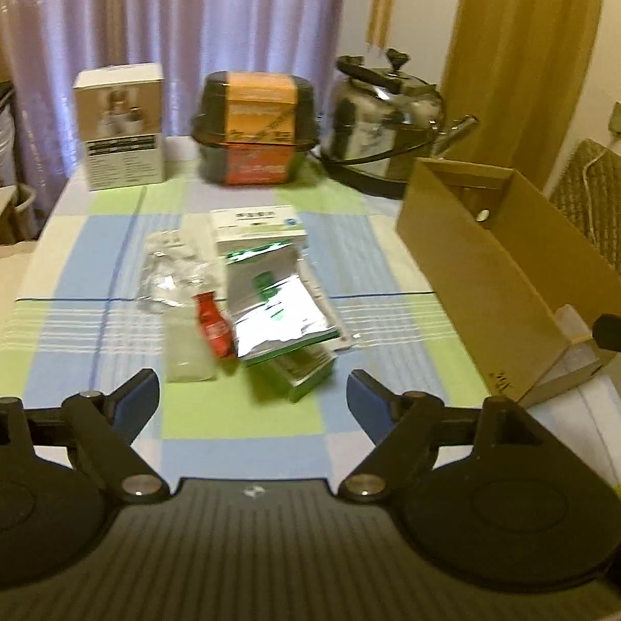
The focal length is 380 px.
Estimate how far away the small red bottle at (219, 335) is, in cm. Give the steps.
Real size ≈ 6.8 cm
Edges: (198, 295), (232, 358)
Size in the image = √((232 − 198)² + (358 − 295)²) = 72 px
Distance = focal length × real size ÷ size in the image = 380 × 6.8 ÷ 72 = 35.9 cm
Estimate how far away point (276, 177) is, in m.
0.613
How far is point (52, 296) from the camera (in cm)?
41.7
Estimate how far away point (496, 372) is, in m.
0.349
